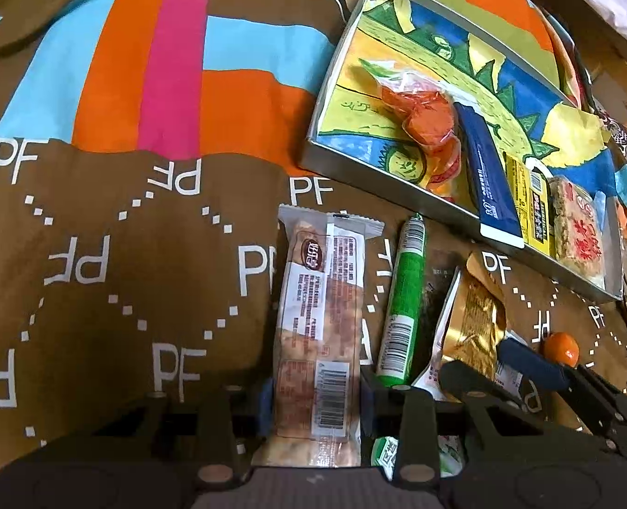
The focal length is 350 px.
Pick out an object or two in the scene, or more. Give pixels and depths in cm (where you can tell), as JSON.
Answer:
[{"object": "brown cloth", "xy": [97, 293], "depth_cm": 12.5}, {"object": "slim green tube-shaped stick pack", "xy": [401, 303], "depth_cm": 18.9}, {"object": "long transparent-wrapped biscuit bar", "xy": [318, 320]}]

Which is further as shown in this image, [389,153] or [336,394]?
[389,153]

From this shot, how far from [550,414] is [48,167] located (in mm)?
355

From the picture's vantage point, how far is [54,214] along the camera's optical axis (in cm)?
12.7

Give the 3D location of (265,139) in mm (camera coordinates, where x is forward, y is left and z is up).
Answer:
(208, 30, 74)

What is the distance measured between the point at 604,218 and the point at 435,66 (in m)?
0.26

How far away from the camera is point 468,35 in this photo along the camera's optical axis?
30.4 cm

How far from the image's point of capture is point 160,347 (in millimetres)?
129

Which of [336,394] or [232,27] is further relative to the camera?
[232,27]

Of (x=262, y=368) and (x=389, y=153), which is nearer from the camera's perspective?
(x=262, y=368)

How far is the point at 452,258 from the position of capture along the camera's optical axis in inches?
9.14

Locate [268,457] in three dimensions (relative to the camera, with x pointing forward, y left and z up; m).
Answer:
(0.119, 0.018, -0.081)

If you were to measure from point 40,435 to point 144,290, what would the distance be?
0.08 meters

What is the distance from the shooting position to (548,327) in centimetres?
23.8

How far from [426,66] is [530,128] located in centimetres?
14.6

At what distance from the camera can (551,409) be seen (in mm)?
193

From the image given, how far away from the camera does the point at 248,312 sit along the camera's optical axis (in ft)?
0.53

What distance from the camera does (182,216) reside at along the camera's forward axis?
166mm
